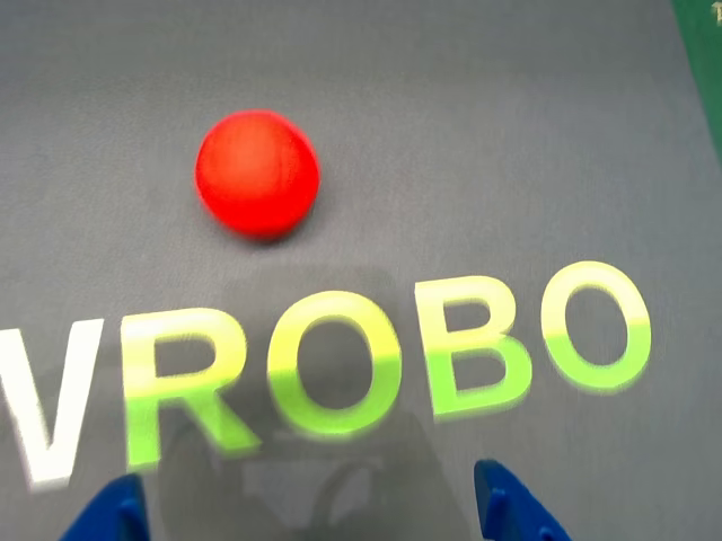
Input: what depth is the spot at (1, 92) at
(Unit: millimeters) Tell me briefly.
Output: Approximately 149 millimetres.
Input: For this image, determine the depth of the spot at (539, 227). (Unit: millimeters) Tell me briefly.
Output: Looks like 162 millimetres.
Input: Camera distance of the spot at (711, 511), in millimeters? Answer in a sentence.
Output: I'd estimate 147 millimetres.
